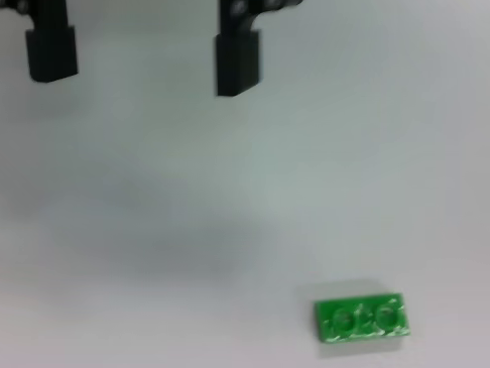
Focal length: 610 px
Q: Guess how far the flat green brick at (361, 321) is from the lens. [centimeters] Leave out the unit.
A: 23.0
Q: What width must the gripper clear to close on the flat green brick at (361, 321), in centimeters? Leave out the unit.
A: 1.6
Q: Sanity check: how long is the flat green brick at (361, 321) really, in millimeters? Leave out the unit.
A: 33
